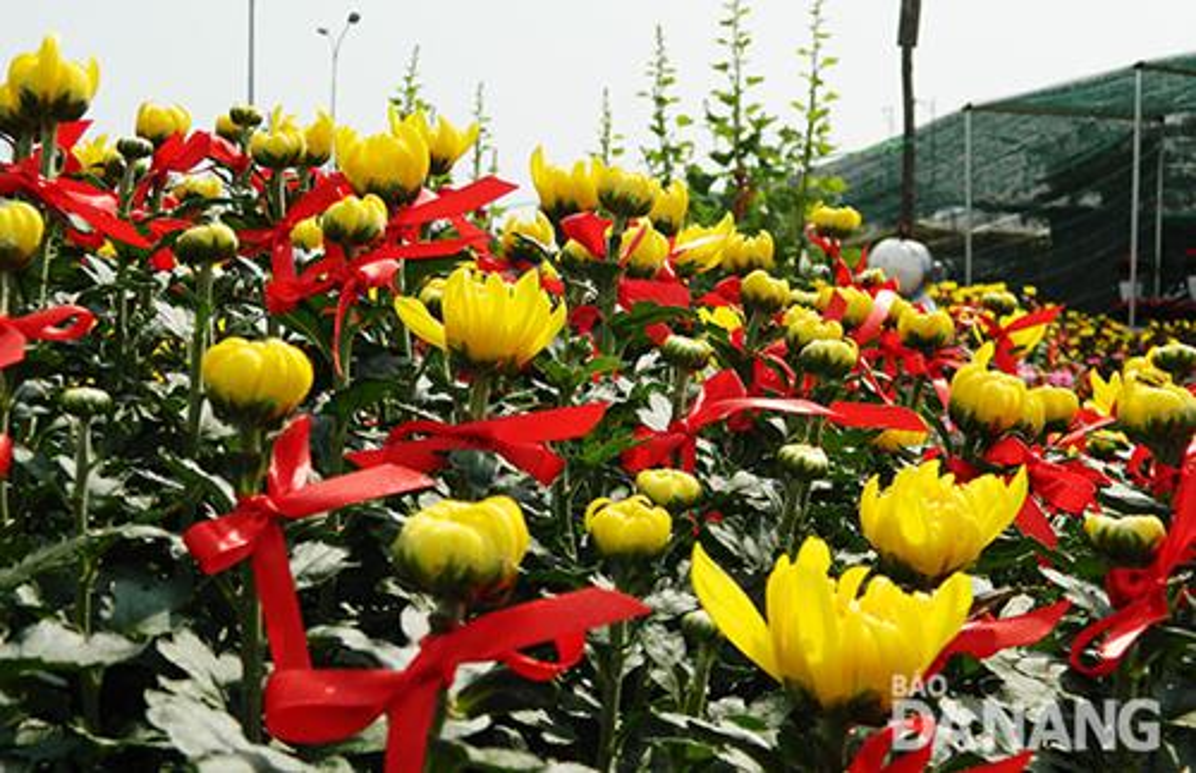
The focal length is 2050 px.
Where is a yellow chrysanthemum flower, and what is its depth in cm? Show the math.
Location: (833, 625)
Endpoints: (702, 604), (950, 640)
Size in pixels = √((950 − 702)² + (640 − 604)²) = 251 px
Actual size ≈ 8.3 cm
Depth = focal length × actual size ÷ size in pixels = 2050 × 8.3 ÷ 251 = 67.8 cm
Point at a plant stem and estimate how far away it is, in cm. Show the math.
Location: (84, 568)
Endpoints: (80, 420), (92, 731)
Size in pixels = √((92 − 80)² + (731 − 420)²) = 311 px
Actual size ≈ 11.5 cm
Depth = focal length × actual size ÷ size in pixels = 2050 × 11.5 ÷ 311 = 75.8 cm
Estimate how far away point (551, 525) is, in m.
0.920
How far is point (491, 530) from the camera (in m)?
0.638
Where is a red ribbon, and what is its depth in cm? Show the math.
Location: (735, 403)
Endpoints: (637, 434), (914, 412)
Size in pixels = √((914 − 637)² + (434 − 412)²) = 278 px
Actual size ≈ 12.9 cm
Depth = focal length × actual size ÷ size in pixels = 2050 × 12.9 ÷ 278 = 95.1 cm
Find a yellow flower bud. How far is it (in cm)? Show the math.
Location: (489, 319)
Endpoints: (400, 317), (563, 321)
Size in pixels = √((563 − 400)² + (321 − 317)²) = 163 px
Actual size ≈ 6.4 cm
Depth = focal length × actual size ÷ size in pixels = 2050 × 6.4 ÷ 163 = 80.5 cm
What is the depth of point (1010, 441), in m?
0.982
